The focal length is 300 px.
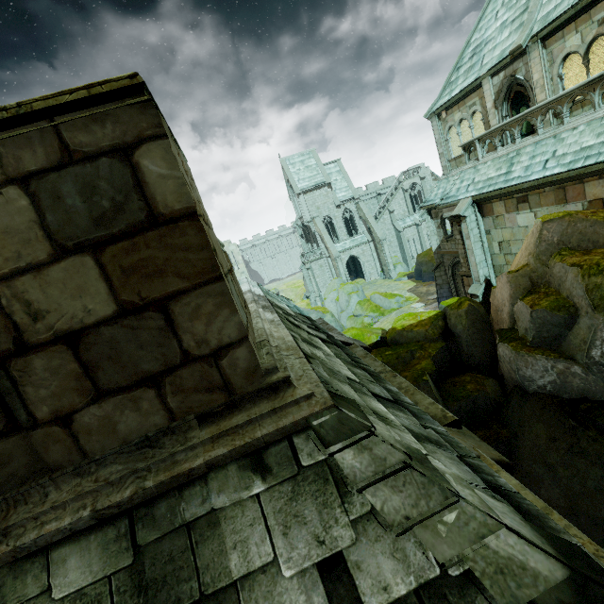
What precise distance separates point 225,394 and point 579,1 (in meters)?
18.3

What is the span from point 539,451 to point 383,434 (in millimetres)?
10448

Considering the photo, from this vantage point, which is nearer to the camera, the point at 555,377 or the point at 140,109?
the point at 140,109

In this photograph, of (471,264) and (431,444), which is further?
(471,264)

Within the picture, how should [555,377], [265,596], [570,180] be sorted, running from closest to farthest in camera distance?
1. [265,596]
2. [555,377]
3. [570,180]

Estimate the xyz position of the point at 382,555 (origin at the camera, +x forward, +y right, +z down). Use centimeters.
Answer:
(154, 41, 129)

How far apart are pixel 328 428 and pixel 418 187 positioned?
52.2 m

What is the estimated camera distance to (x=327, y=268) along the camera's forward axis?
45.3 m

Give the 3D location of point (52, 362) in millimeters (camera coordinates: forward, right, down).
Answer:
(1679, -1388, 338)

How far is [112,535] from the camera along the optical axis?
1604 millimetres

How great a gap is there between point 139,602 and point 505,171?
55.2 feet

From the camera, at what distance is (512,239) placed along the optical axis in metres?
13.9

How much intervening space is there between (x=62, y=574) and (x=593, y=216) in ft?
42.9

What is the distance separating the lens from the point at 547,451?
8.79 metres

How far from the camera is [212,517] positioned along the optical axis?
1.64 m

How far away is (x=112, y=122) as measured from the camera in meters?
1.57

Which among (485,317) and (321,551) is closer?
(321,551)

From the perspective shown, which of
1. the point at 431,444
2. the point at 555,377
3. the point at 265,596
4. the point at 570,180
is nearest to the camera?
the point at 265,596

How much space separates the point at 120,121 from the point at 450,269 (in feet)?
79.3

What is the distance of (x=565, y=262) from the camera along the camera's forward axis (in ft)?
29.2

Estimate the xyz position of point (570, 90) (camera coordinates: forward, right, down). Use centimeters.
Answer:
(1048, 932, -736)

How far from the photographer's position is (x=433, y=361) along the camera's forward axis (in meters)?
12.1

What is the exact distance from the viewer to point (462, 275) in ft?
58.6
